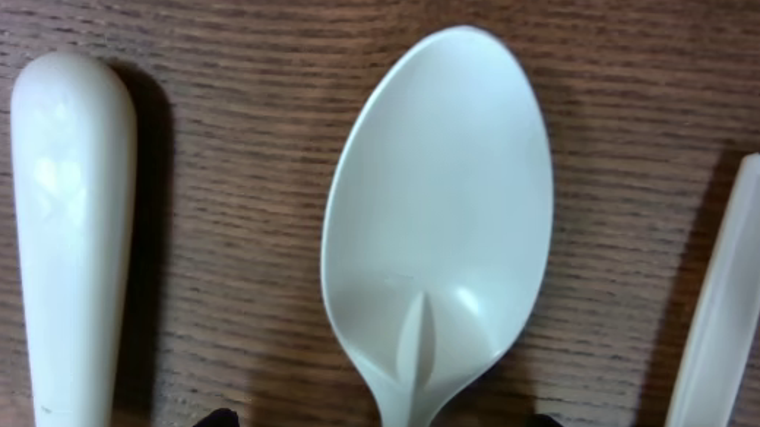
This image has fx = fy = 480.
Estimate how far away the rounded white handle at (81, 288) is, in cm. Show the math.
Physical size: about 1.8 cm
Opposite edges: (22, 288), (124, 288)
Apparent size = 124 - 22 = 102 px
Distance from the camera = focal length * physical size / apparent size = 480 * 1.8 / 102 = 8.5 cm
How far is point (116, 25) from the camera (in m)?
0.083
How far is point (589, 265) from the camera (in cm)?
8.9
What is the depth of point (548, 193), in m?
0.081
